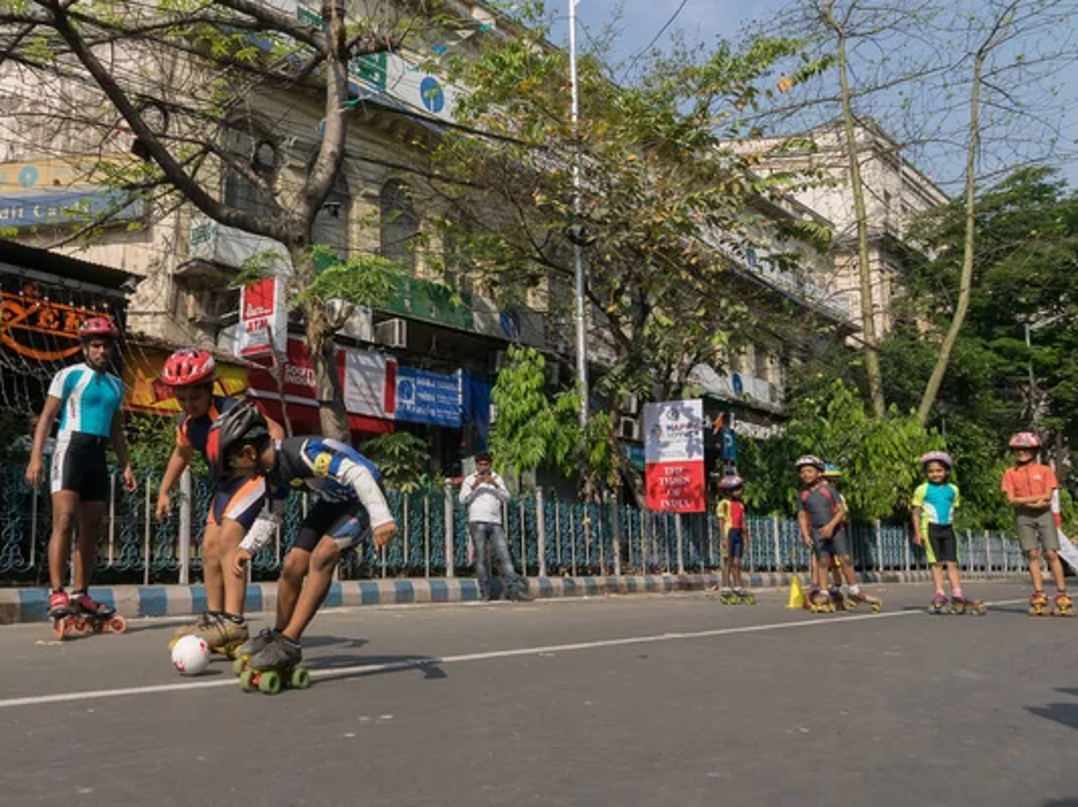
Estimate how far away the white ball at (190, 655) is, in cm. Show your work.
Edges: (190, 634), (190, 675)
Real size ≈ 19.2 cm
Size in the image = 675 − 634 = 41 px
Focal length ≈ 1070 px
Distance from the camera = focal length × real size / size in the image = 1070 × 19.2 / 41 = 501.1 cm
